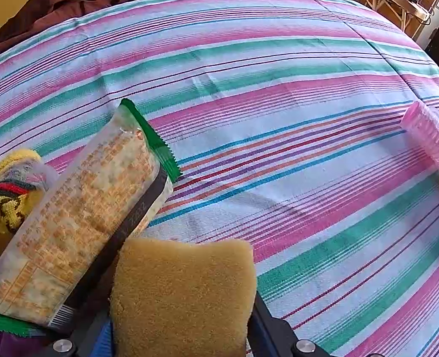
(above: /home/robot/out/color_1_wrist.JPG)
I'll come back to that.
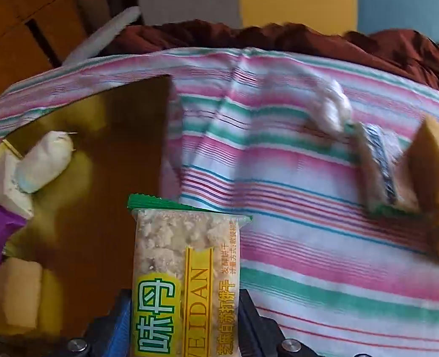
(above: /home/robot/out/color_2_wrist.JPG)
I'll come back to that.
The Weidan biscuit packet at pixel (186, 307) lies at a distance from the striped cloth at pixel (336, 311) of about 13.7 centimeters.
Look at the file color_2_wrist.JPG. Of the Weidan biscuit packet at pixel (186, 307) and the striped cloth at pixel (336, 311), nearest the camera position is the Weidan biscuit packet.
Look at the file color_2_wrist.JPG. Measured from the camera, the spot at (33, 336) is 16.4 centimeters away.
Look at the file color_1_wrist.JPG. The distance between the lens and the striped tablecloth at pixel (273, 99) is 21.0 centimeters.
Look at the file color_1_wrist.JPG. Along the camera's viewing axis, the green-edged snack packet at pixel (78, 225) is 8.8 centimeters out.
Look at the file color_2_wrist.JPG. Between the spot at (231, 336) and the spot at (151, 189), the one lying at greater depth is the spot at (151, 189).
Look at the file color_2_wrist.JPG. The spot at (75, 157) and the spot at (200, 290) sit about 29.3 centimeters from each other.
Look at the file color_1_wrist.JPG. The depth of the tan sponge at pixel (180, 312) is 8.4 centimeters.
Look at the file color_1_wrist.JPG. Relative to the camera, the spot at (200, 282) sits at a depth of 9.0 centimeters.
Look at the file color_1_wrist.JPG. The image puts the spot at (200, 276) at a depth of 9.1 centimeters.
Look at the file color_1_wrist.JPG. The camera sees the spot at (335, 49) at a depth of 27.0 centimeters.
